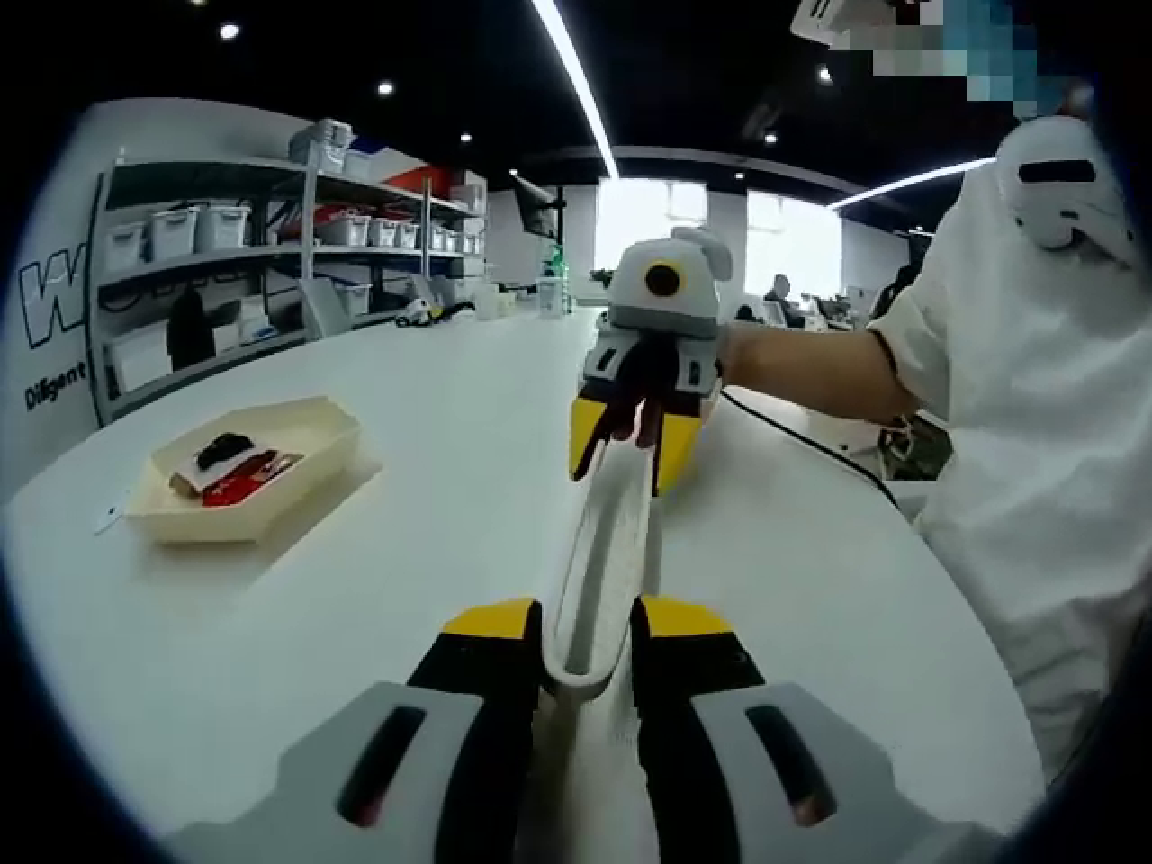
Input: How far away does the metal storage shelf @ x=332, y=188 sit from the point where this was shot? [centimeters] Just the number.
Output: 190.4
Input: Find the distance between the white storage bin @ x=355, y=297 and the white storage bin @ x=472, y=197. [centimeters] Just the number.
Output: 244.7
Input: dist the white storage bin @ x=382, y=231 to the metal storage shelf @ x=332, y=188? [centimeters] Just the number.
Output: 61.3
